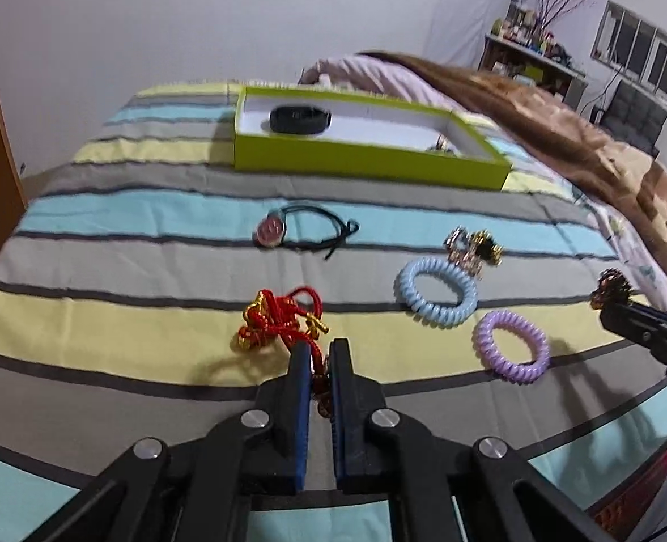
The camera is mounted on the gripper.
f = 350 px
1. distance camera the point at (57,43)
67.6 cm
2. What's the depth to the point at (559,155)?
65.6 cm
3. Does the gap between the lens and the point at (438,367) exceed 10 cm?
yes
4. Which is farther out, the point at (132,311) or the point at (75,130)?
the point at (75,130)
5. Work out how far the point at (57,43) is from the point at (559,155).
149.5 cm
6. Along the viewing direction, how far away is the point at (222,139)?
31.6 cm
